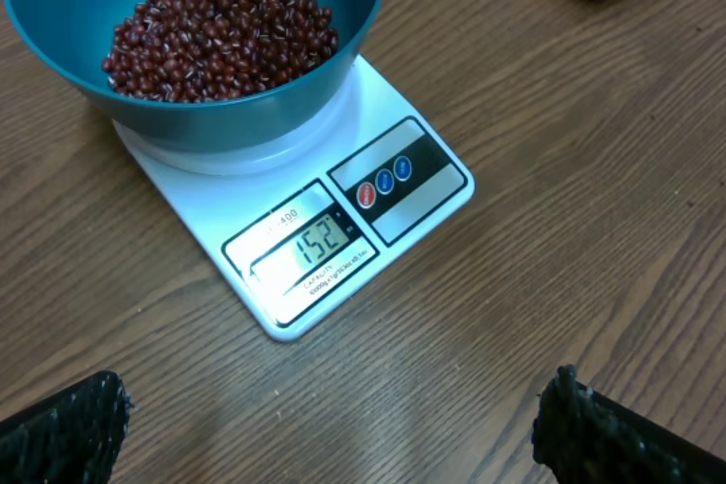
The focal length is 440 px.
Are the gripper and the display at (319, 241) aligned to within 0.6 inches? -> No
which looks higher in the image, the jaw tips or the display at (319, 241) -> The display at (319, 241)
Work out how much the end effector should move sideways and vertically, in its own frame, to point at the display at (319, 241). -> Left by 0.5 inches, down by 1.3 inches
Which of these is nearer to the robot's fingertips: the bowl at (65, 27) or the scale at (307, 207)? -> The scale
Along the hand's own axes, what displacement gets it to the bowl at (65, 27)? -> Left by 5.2 inches, up by 2.9 inches, forward by 6.4 inches
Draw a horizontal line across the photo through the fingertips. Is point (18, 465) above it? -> No
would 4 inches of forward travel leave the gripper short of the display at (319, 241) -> Yes
